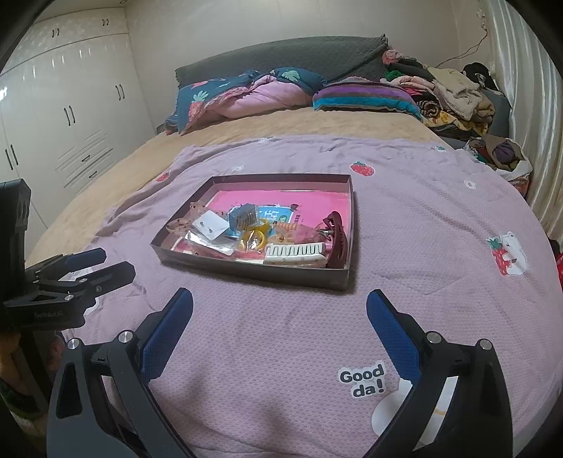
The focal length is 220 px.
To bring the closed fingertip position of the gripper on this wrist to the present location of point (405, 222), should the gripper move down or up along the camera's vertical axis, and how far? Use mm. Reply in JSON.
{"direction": "up", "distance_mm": 50}

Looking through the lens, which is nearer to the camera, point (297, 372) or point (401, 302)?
point (297, 372)

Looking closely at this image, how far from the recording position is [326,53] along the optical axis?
1.43 m

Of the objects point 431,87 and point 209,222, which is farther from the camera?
point 431,87

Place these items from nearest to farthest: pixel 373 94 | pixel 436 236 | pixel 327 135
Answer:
1. pixel 436 236
2. pixel 327 135
3. pixel 373 94

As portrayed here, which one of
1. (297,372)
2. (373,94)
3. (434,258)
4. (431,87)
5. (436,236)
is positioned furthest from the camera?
(431,87)

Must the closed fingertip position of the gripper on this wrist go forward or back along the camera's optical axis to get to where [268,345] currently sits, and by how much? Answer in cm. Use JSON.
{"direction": "forward", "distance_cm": 8.0}

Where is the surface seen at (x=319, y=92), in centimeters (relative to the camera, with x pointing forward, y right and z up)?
(105.3, 23.3, 81.1)

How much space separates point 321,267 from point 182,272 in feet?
0.68

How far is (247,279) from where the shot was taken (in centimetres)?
27.6

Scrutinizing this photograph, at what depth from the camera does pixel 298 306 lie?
237mm

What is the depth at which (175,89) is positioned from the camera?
1.97m

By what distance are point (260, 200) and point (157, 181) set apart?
1.167ft

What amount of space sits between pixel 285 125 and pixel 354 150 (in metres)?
0.44

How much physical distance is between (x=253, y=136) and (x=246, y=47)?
1654 mm

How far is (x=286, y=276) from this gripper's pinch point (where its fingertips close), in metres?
0.12

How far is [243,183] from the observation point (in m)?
0.45

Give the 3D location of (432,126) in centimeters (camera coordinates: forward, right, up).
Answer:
(110.8, 108.0, 74.5)

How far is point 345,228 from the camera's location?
1.059ft

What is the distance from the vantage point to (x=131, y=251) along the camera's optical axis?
1.194 feet

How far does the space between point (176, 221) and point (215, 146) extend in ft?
1.54

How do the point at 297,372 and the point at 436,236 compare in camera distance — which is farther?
the point at 436,236

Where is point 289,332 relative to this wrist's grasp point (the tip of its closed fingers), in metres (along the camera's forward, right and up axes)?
(0.088, 0.010, -0.073)

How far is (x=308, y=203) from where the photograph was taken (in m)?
0.39

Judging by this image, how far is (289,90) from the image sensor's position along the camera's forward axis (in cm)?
111.3

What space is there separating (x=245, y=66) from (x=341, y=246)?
2.13 metres

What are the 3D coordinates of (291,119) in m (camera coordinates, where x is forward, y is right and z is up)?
(0.948, 0.058, 0.543)
